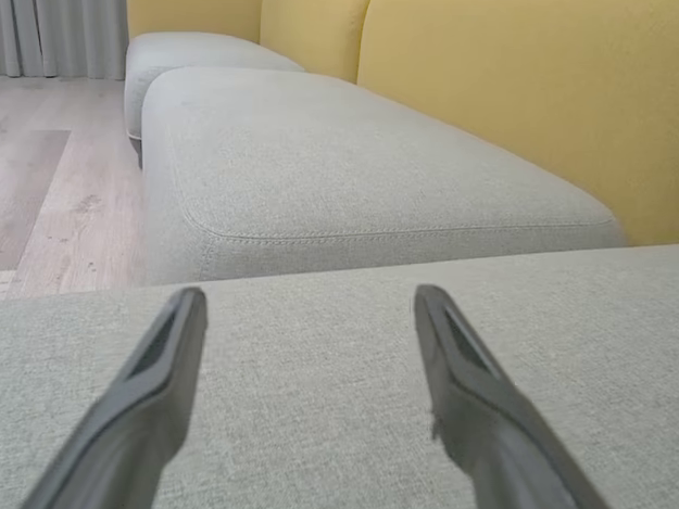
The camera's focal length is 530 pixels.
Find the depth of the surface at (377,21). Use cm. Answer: I'd estimate 144.3 cm.
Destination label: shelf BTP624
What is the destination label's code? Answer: BTP624
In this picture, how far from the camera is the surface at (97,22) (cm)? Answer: 302.9 cm.
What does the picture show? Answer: A gripper is over a grey fabric surface, facing grey sofa seats with yellow backrests, with a wood-look floor and a grey curtain behind.
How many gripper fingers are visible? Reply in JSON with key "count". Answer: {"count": 2}
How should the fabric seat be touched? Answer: Gently, without snagging the fabric
